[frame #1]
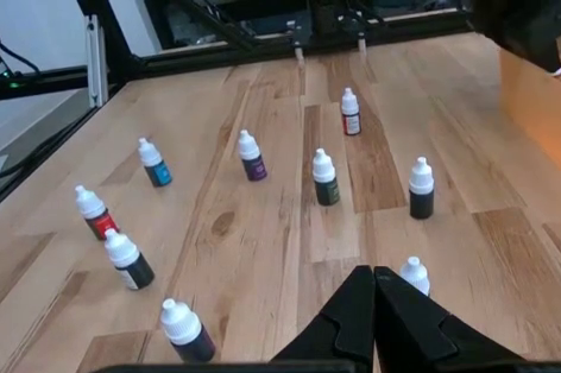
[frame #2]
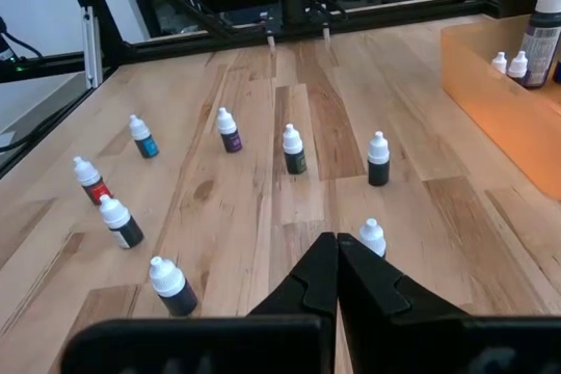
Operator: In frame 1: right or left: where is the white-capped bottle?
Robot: left
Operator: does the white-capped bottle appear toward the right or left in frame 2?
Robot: left
